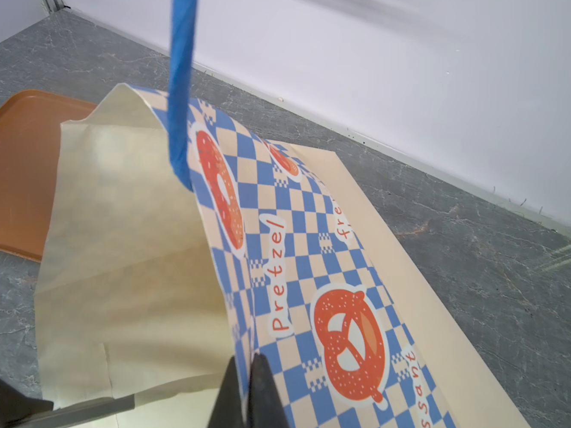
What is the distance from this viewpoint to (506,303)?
44.7cm

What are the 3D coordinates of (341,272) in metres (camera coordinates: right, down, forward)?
(0.031, 0.032, 0.176)

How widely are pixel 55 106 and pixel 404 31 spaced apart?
582 millimetres

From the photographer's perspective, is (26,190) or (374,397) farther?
(26,190)

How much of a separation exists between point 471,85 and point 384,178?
0.168m

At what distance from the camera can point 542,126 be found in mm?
468

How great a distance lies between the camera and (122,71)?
1.758ft

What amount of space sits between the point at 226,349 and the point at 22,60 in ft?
2.215

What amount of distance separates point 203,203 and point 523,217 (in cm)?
62.5

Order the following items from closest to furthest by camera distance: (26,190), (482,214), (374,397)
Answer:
(374,397) → (26,190) → (482,214)

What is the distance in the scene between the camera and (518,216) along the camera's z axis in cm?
53.0

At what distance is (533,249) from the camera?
19.78 inches

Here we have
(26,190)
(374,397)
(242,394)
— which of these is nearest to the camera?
(242,394)

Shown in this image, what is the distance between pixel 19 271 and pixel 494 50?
2.229ft

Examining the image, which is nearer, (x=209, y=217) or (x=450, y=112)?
(x=209, y=217)

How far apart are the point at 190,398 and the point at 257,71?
52.9 cm

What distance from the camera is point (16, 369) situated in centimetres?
28.3

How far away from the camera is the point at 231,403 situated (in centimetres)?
6.8

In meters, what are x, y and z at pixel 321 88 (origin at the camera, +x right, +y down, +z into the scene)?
(0.063, -0.219, 0.544)

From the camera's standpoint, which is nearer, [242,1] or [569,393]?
[569,393]

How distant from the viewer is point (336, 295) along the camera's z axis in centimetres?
16.4

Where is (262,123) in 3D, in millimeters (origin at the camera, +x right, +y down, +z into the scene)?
(-46, -157, 530)

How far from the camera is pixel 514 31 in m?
0.400
